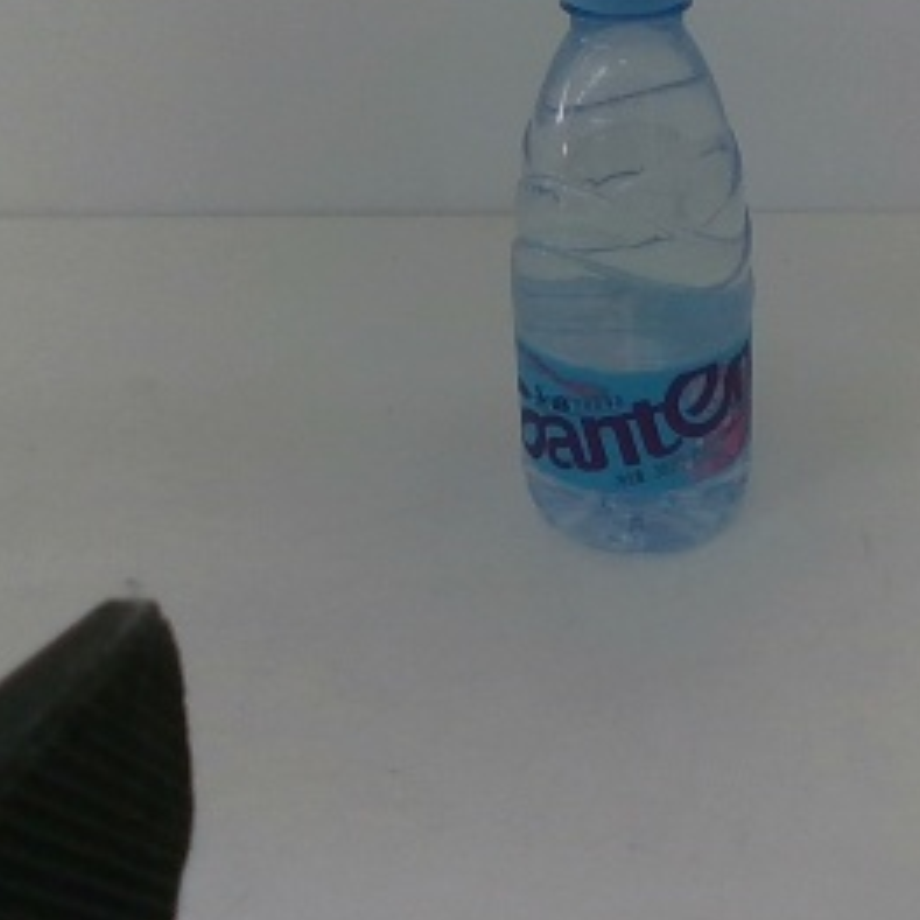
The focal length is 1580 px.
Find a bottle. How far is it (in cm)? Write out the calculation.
Location: (634, 281)
Opposite edges: (515, 239), (750, 239)
Apparent size = 750 − 515 = 235 px
True size ≈ 6.3 cm
Distance from the camera = focal length × true size ÷ apparent size = 1580 × 6.3 ÷ 235 = 42.4 cm
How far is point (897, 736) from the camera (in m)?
0.377
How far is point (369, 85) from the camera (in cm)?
63.4
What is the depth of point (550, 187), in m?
0.407
